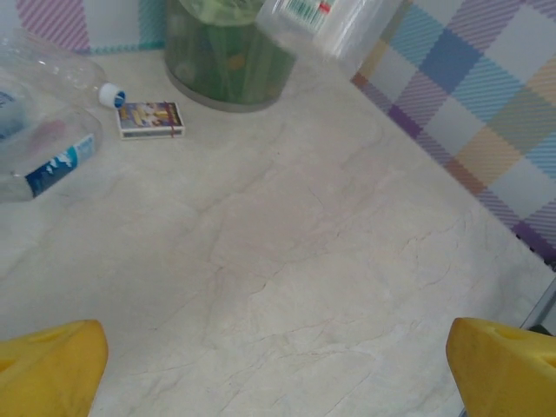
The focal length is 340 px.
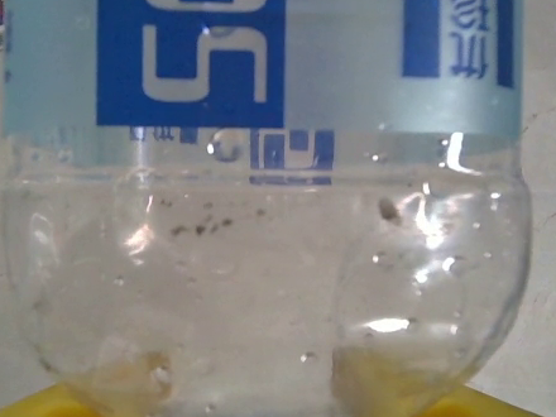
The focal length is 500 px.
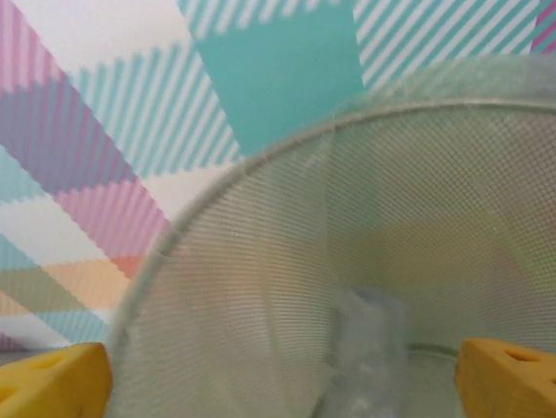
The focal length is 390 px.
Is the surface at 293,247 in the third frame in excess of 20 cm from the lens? Yes
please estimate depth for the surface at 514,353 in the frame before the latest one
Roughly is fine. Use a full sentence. From where the picture was taken, the surface at 514,353 in the frame before the latest one is about 33 cm away.
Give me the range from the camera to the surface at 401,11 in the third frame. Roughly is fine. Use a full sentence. From where the picture was taken, the surface at 401,11 in the third frame is about 20 cm away.
